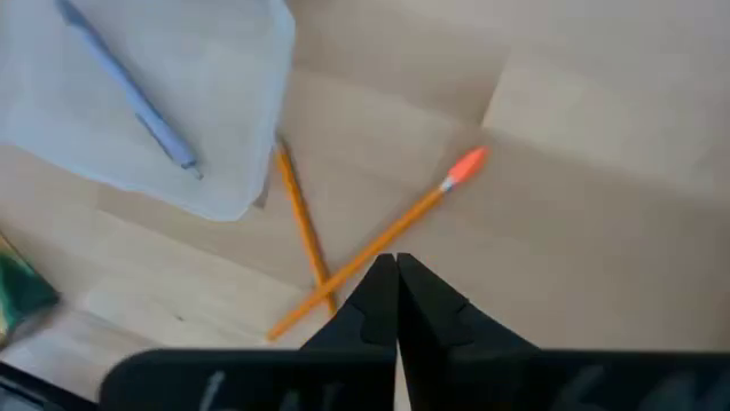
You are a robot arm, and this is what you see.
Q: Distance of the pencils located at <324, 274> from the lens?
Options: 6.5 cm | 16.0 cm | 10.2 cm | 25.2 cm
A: 25.2 cm
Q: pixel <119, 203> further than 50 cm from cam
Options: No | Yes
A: No
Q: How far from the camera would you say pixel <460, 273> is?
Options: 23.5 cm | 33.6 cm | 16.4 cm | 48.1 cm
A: 23.5 cm
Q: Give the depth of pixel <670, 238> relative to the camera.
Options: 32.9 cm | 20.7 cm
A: 20.7 cm
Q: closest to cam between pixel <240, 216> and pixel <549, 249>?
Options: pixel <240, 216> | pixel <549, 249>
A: pixel <549, 249>
